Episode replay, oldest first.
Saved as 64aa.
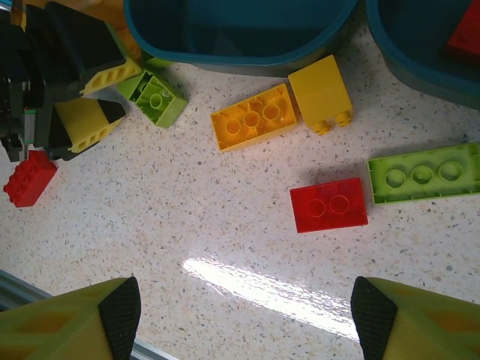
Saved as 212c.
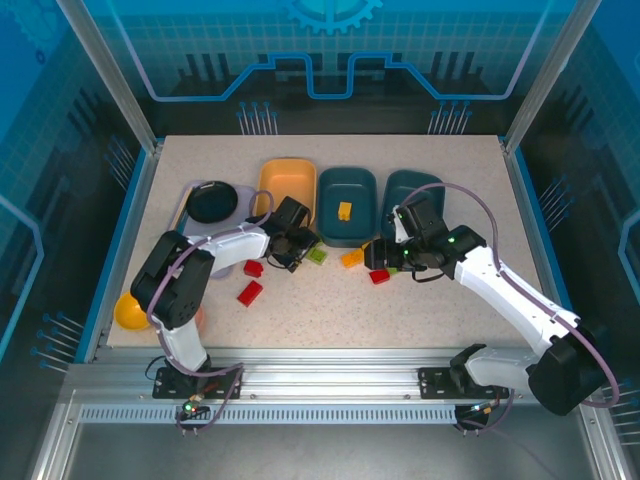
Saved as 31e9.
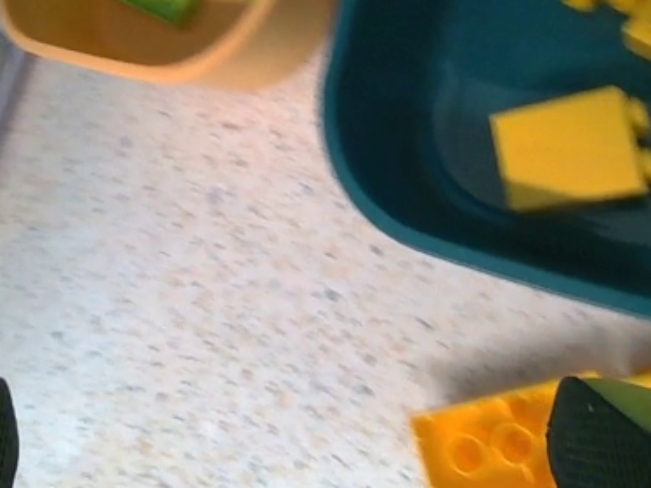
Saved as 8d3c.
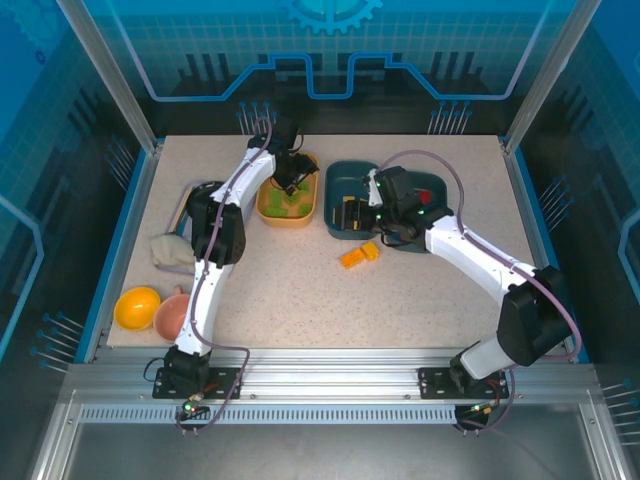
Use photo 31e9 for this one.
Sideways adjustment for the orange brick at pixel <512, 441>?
right: 2.9 inches
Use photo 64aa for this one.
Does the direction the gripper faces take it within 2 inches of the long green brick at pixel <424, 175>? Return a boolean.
false
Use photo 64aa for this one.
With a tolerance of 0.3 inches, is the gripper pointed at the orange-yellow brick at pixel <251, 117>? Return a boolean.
false
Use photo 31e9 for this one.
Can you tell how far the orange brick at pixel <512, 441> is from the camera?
roughly 8.4 inches
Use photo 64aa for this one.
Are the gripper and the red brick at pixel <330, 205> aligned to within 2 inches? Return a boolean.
false
